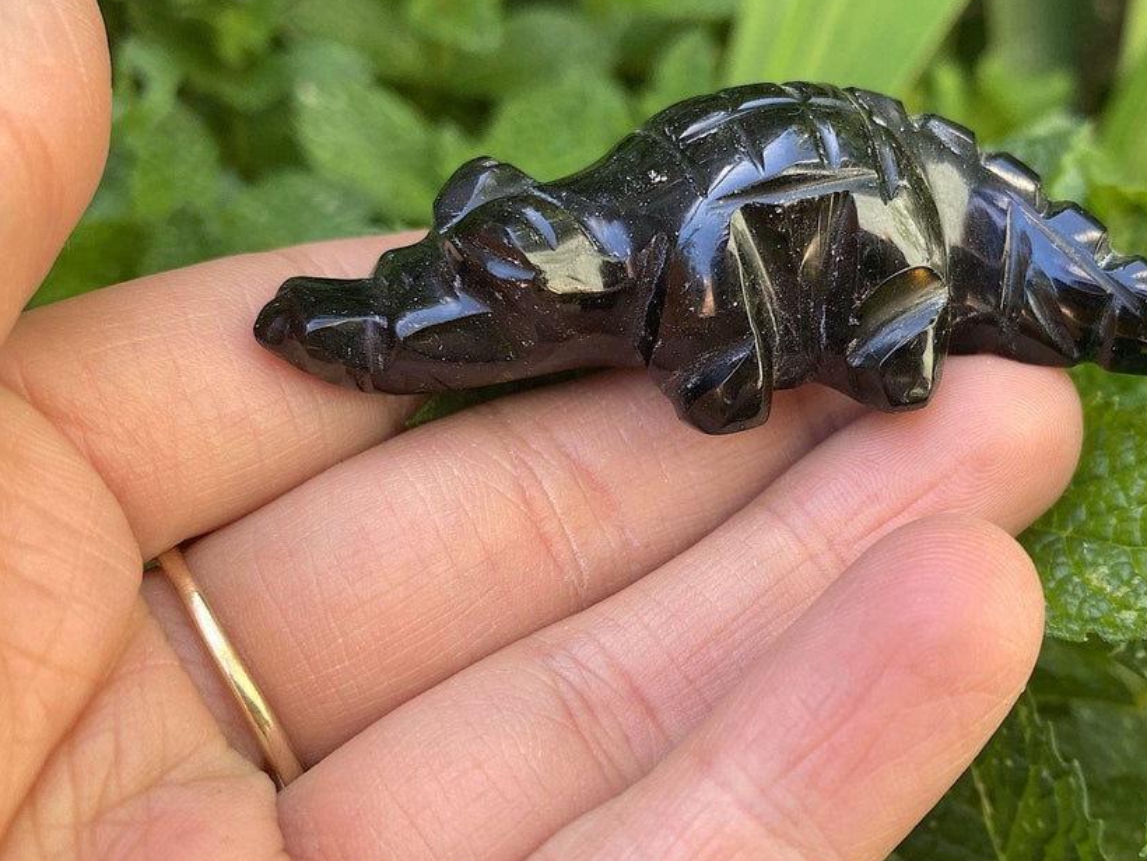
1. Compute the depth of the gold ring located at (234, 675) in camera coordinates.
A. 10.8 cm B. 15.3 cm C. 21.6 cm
B
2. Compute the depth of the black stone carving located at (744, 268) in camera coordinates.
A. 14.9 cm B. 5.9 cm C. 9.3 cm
A
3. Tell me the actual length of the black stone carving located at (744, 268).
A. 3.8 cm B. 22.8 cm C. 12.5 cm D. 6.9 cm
D
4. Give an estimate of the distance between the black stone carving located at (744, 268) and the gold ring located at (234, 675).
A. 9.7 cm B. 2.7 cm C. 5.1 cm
C
